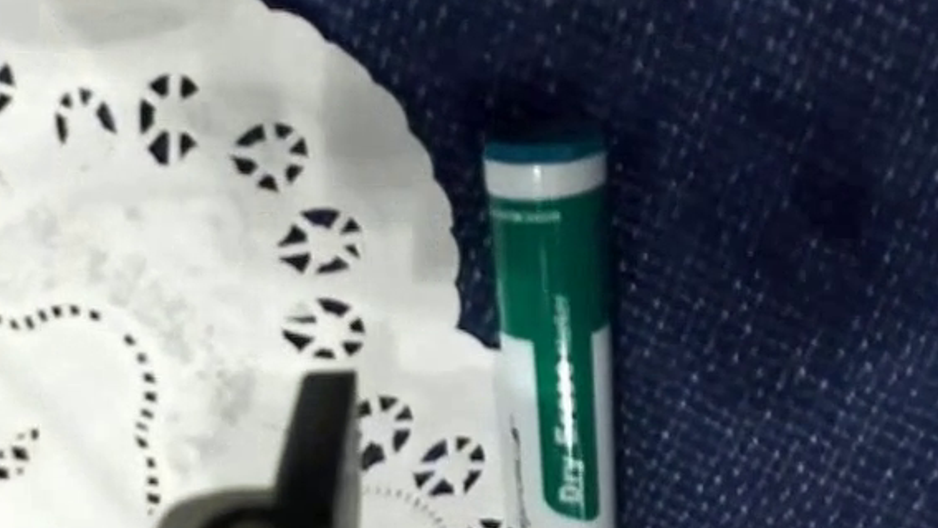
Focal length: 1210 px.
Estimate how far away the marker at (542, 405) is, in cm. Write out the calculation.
True size ≈ 1.8 cm
Edge pixels: (504, 407), (612, 404)
Apparent size = √((612 − 504)² + (407 − 404)²) = 108 px
Depth = focal length × true size / apparent size = 1210 × 1.8 / 108 = 20.2 cm
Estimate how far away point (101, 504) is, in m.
0.232
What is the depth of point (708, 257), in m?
0.204
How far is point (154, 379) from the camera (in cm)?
22.2
